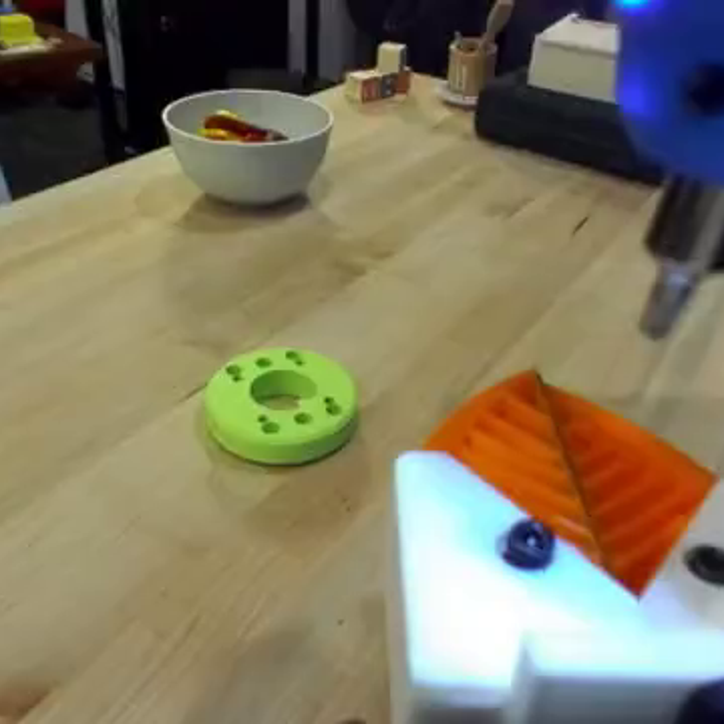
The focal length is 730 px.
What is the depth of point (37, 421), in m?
0.422
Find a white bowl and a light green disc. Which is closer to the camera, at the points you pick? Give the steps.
White bowl: pixel (242, 171), depth ≈ 61.4 cm
Light green disc: pixel (278, 393), depth ≈ 44.2 cm
Compare the depths: 44.2 < 61.4
Closer: light green disc
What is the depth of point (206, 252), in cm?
59.7
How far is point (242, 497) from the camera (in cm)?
38.3
